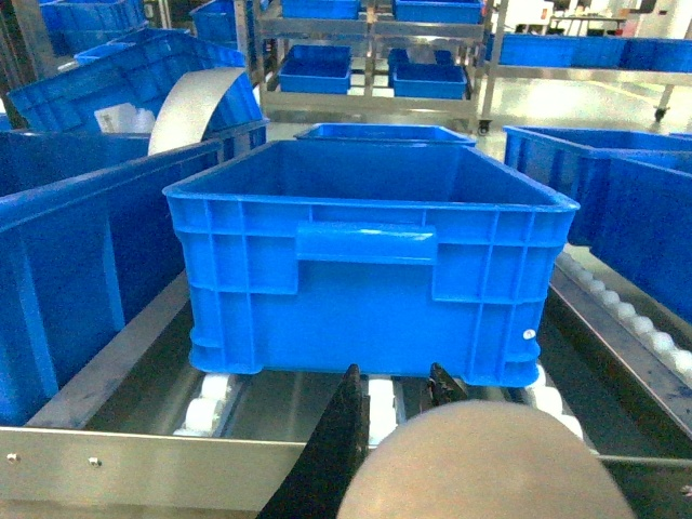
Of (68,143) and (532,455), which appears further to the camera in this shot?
(68,143)

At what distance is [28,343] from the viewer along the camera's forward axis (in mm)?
322

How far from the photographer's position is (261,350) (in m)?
0.376

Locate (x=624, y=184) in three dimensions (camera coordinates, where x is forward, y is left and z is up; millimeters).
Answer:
(651, -403, 128)

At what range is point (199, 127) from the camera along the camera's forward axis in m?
0.643

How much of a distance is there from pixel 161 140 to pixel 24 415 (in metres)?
0.435

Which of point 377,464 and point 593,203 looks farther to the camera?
point 593,203

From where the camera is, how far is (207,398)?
365mm

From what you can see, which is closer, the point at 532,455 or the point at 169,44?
the point at 532,455

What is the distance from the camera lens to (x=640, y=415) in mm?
374

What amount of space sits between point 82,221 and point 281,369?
8.29 inches

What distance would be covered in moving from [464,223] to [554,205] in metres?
0.068

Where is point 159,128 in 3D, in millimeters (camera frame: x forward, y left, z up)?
(642, 288, 209)

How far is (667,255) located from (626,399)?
0.862 feet

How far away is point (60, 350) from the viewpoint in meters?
0.354

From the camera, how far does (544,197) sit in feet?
1.133

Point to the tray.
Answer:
[368,308]

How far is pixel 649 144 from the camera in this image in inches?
32.38
